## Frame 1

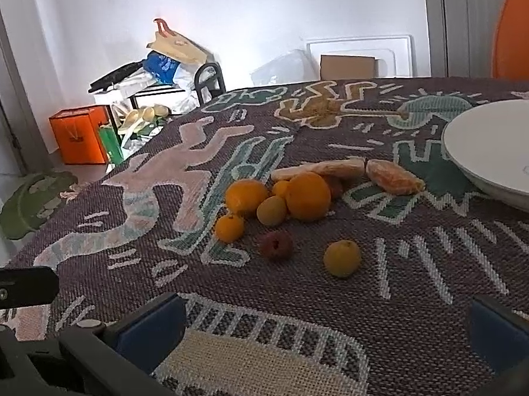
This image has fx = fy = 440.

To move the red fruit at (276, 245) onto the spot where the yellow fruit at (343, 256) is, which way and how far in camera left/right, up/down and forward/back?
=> 0.051 meters to the right / 0.005 meters down / 0.028 meters back
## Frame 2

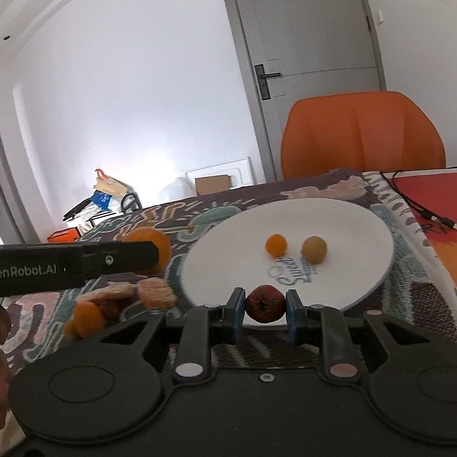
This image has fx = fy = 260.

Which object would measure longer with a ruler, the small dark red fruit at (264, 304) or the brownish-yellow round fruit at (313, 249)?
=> The brownish-yellow round fruit
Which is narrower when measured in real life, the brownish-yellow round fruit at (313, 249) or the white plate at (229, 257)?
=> The brownish-yellow round fruit
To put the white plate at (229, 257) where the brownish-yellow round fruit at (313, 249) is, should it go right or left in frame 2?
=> Right
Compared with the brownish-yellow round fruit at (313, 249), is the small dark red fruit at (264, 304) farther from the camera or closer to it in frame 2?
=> Closer
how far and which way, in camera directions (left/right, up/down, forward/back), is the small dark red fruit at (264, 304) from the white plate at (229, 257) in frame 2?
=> 0.041 meters to the right / 0.005 meters down / 0.174 meters back
